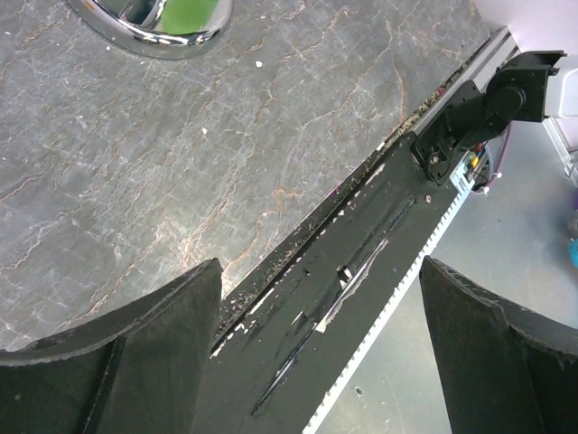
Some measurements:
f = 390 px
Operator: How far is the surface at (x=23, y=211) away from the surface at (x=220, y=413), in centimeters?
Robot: ~21.1 centimeters
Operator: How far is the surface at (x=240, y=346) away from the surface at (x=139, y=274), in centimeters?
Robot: ~10.4 centimeters
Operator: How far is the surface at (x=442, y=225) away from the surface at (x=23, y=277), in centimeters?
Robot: ~44.2 centimeters
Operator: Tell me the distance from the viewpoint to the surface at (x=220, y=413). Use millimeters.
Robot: Looks like 325 millimeters.
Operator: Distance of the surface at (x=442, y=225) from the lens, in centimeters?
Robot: It's 50.1 centimeters away.
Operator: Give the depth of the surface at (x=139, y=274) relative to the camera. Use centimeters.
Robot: It's 31.5 centimeters away.
